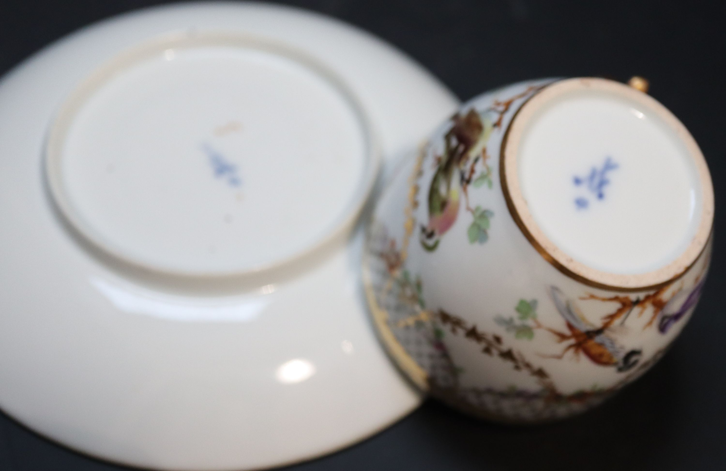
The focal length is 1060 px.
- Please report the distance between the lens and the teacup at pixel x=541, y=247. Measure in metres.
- approximately 0.205 metres
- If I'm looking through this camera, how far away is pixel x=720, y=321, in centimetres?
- approximately 30.0 centimetres
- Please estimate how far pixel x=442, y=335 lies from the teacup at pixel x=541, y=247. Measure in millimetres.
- approximately 36 millimetres
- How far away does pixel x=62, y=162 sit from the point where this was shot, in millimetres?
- approximately 253 millimetres
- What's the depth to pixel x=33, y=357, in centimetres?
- approximately 23.8 centimetres
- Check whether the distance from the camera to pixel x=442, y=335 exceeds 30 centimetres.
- no
